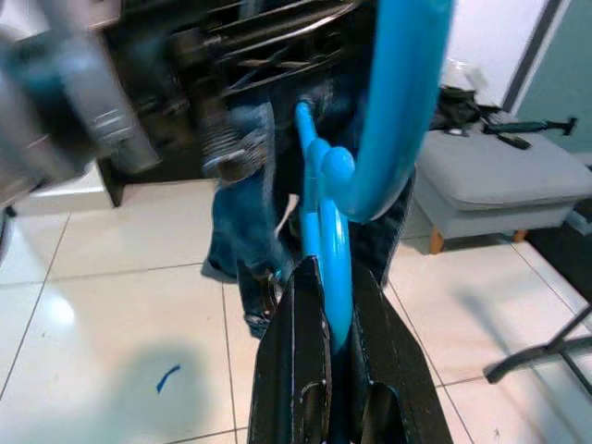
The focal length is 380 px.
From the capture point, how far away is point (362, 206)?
6.8 centimetres

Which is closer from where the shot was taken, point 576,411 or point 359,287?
point 359,287

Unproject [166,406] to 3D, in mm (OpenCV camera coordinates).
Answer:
(-318, 468, 914)

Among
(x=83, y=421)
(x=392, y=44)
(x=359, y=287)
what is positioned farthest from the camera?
(x=83, y=421)

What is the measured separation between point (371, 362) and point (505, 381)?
1142 mm

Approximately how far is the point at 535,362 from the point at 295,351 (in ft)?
3.991

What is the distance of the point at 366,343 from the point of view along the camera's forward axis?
0.229 feet

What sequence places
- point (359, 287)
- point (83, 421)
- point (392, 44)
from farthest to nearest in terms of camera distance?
point (83, 421), point (359, 287), point (392, 44)

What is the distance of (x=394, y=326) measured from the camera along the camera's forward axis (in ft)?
0.249

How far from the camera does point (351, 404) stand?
7.0 cm

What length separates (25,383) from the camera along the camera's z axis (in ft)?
3.049

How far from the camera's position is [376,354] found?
6.8 cm

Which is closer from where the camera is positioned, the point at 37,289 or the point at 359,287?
the point at 359,287

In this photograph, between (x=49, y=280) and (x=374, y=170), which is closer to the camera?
(x=374, y=170)

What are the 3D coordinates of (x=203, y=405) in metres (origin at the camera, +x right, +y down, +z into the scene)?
(-0.226, 0.468, 0.920)

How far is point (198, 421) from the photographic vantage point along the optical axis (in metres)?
0.897

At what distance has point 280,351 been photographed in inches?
2.72

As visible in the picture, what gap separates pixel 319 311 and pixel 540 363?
4.002 ft

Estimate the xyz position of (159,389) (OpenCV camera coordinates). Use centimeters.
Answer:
(-34.2, 43.8, 93.7)

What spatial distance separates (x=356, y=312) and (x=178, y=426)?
3.243 ft

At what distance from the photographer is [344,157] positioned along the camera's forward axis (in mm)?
78
